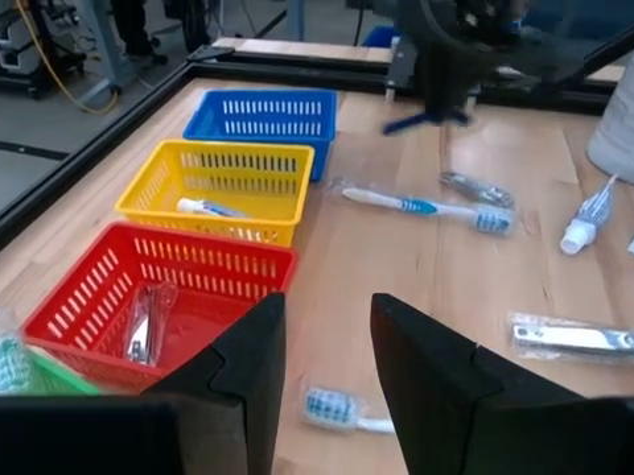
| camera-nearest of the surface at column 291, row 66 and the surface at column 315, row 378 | The surface at column 315, row 378. |
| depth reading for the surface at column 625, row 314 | 33.4 centimeters. |
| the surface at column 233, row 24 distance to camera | 299.3 centimeters. |
